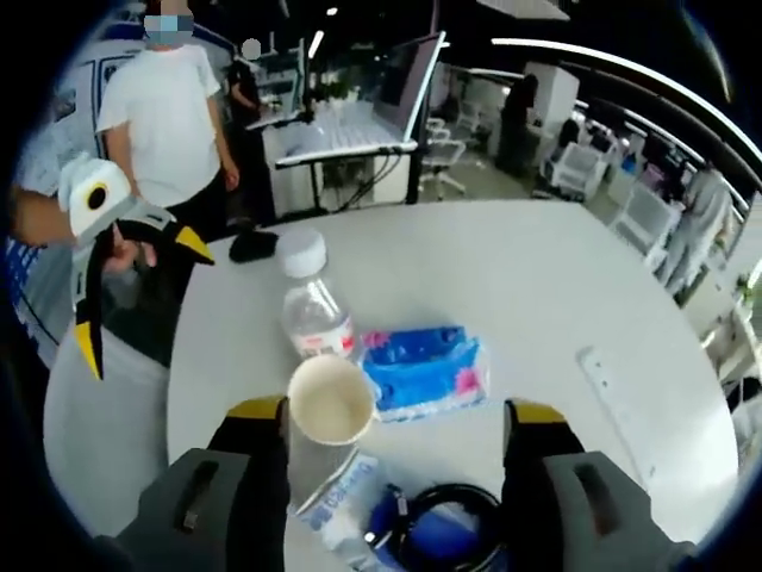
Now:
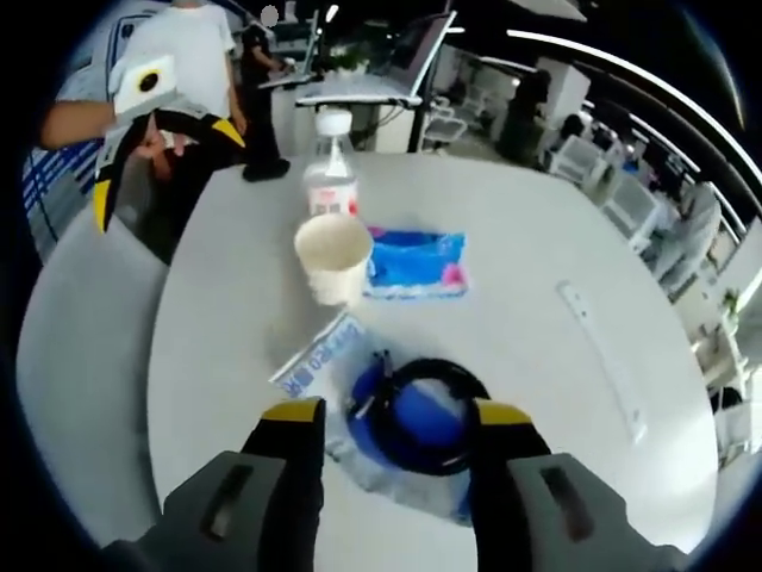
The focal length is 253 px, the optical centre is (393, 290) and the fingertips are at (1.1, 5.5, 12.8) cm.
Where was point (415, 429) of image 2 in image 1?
[433, 549]
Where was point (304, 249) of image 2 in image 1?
[299, 407]
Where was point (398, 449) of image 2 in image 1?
[419, 565]
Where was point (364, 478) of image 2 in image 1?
out of view
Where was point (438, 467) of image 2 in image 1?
out of view
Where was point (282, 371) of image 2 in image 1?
[303, 508]
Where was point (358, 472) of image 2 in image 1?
out of view
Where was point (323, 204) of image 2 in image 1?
[312, 348]
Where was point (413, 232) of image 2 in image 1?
[421, 330]
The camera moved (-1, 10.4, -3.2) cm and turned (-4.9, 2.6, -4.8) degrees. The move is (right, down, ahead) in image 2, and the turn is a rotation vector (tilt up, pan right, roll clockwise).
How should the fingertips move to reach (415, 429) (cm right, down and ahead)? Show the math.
Match in image 1: (433, 549)
Lens distortion: too large to triangulate
Depth ≈ 18.6 cm
Right of the camera ≈ 1.8 cm
Down from the camera ≈ 11.5 cm
From the fingertips = (right, down, depth) - fingertips = (1.8, 11.5, 18.6) - (1.1, 5.5, 12.8) = (0.7, 6.0, 5.8) cm
Between the fingers? no
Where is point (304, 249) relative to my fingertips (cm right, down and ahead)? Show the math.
Match in image 1: (299, 407)
Lens distortion: too large to triangulate
Depth ≈ 20.6 cm
Right of the camera ≈ -7.7 cm
Down from the camera ≈ -3.5 cm
From the fingertips = (right, down, depth) - fingertips = (-7.7, -3.5, 20.6) - (1.1, 5.5, 12.8) = (-8.8, -9.0, 7.8) cm
Between the fingers? no
